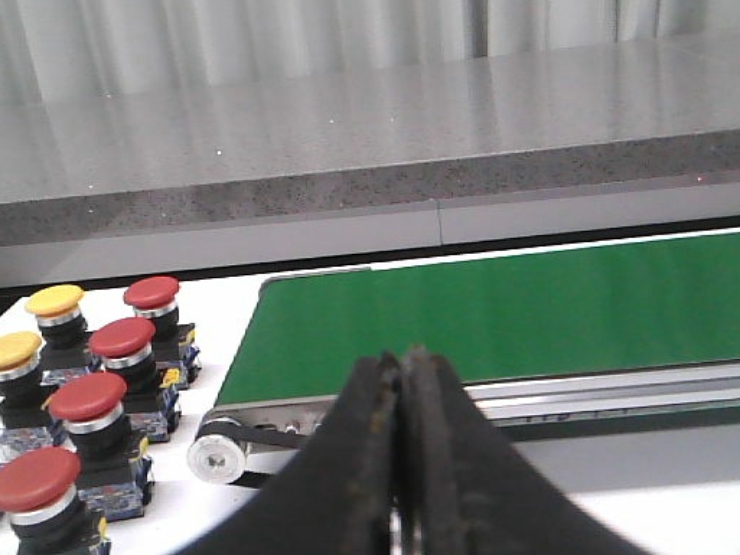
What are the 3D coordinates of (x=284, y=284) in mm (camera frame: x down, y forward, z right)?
(5, 491, -59)

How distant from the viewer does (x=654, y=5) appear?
1.167 m

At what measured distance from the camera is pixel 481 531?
68 millimetres

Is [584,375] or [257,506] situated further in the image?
[584,375]

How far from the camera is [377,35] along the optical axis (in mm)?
1214

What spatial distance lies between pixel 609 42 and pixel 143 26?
0.799 m

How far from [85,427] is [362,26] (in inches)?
38.80

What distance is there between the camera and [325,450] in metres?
0.086

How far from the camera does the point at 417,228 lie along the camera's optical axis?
0.673 m

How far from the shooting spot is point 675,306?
393mm

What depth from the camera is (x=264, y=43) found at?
4.016ft

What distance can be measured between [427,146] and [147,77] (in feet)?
2.469

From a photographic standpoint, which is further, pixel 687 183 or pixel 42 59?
pixel 42 59

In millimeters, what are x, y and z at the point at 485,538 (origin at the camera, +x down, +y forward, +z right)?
(24, 66, 11)

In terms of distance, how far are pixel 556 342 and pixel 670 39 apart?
96.8cm

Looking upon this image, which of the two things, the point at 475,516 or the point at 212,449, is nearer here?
the point at 475,516

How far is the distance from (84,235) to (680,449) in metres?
0.547

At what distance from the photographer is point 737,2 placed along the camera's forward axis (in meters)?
1.204

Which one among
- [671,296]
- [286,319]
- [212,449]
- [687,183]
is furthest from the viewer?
[687,183]

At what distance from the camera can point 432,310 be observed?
0.429 metres

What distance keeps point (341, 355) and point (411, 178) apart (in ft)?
0.936

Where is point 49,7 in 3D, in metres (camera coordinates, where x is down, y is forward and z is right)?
(-0.443, 1.171, -0.524)

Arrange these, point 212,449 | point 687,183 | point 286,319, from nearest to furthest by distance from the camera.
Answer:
1. point 212,449
2. point 286,319
3. point 687,183
